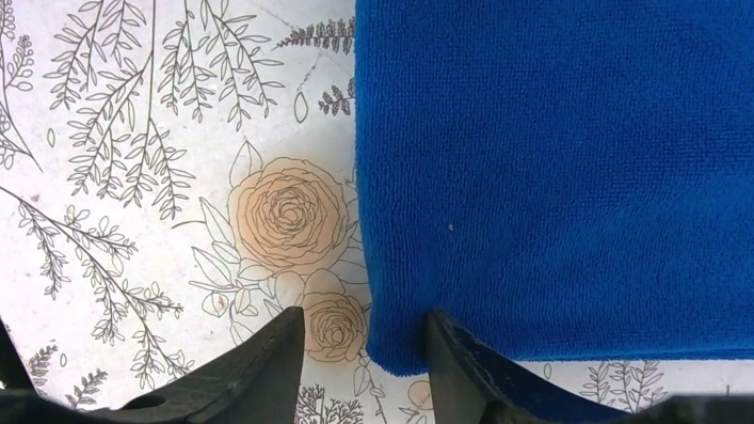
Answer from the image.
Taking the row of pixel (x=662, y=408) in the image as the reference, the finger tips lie above it.
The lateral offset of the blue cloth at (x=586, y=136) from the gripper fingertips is 6.6 cm to the right.
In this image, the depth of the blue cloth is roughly 13.7 cm.
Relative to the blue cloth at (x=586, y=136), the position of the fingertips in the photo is lower.
